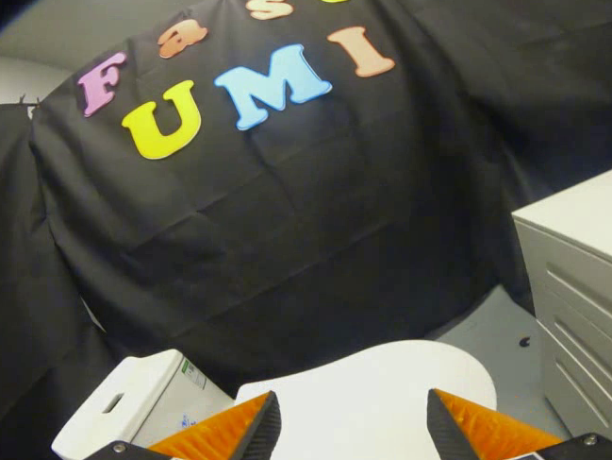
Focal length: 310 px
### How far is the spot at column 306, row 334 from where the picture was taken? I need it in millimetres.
1067

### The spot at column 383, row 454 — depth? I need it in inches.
10.4

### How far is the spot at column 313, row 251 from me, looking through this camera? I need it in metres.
1.044

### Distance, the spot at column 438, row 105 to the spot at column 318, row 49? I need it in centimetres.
54.3

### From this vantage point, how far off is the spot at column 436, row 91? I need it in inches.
40.8

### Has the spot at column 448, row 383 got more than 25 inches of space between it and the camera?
No

